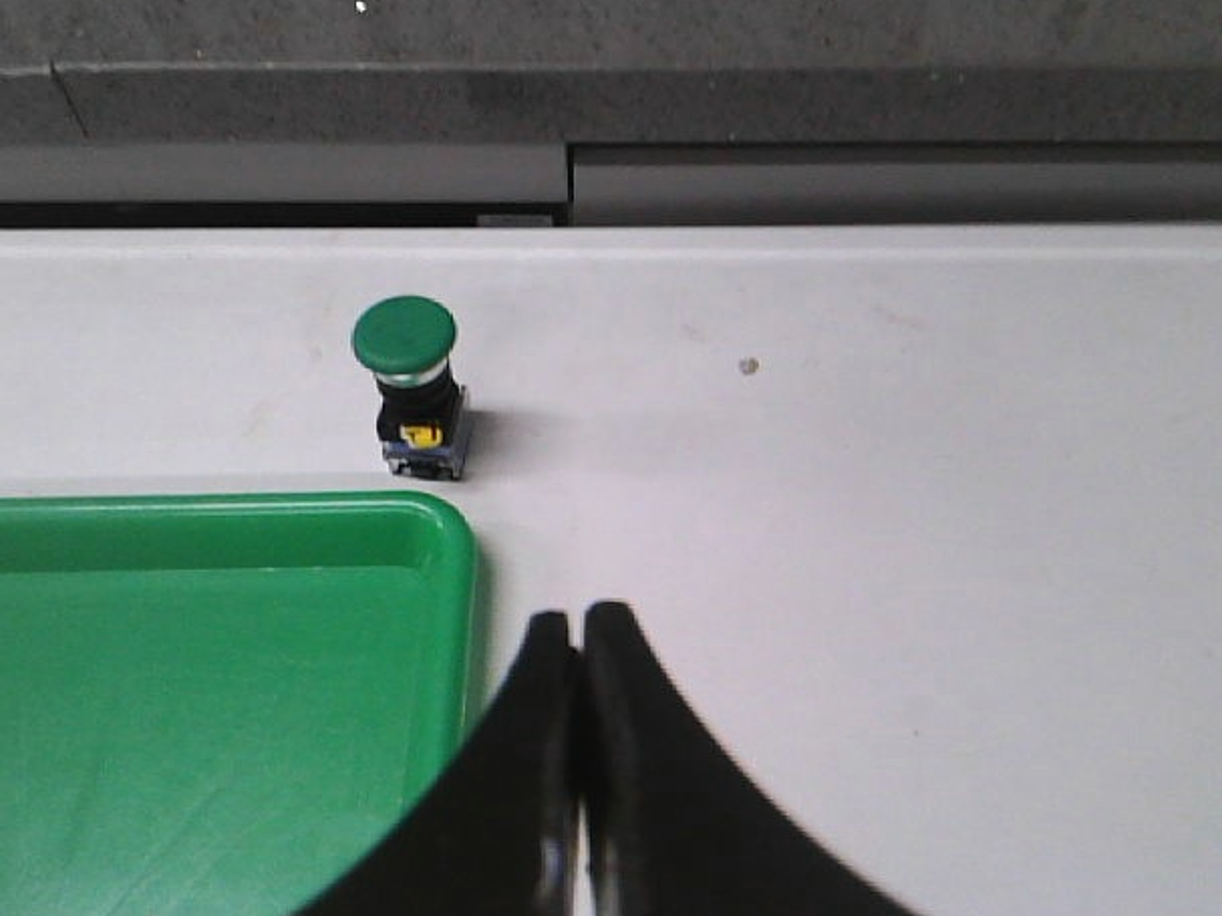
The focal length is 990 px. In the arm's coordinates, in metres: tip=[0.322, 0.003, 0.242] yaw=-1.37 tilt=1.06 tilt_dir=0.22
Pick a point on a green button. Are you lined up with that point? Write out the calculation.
Green button: pixel (403, 335)
Spot straight below the gripper: below the picture
Offset right in the picture ≈ -0.070 m
Offset up in the picture ≈ 0.202 m
Picture right, in the arm's axes = (cos(yaw), sin(yaw)) = (cos(-1.37), sin(-1.37)) = (0.199, -0.980)
Picture up, in the arm's axes = (-sin(yaw), cos(yaw)) = (0.980, 0.199)
Move = offset right × picture right + offset up × picture up = -0.070 × (0.199, -0.980) + 0.202 × (0.980, 0.199) = (0.184, 0.109) m
Target = tip + move = (0.322, 0.003) + (0.184, 0.109) = (0.506, 0.112) m
Distance to move = √(0.184² + 0.109²) = 0.214 m
Lined up (within 0.02 m)? 0.214 ≥ 0.02, so no
